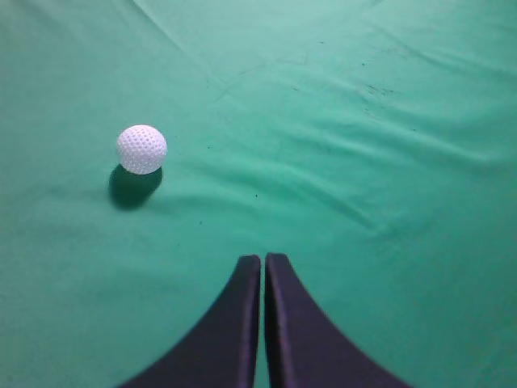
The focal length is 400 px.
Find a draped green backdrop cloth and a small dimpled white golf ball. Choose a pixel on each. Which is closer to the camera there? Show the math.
Draped green backdrop cloth: at (340, 132), depth: about 39.1 cm
Small dimpled white golf ball: at (140, 145), depth: about 30.8 cm
Compare the depths: 30.8 < 39.1
Answer: small dimpled white golf ball
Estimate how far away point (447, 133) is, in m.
0.41
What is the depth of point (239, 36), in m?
0.44
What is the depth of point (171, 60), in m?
0.41
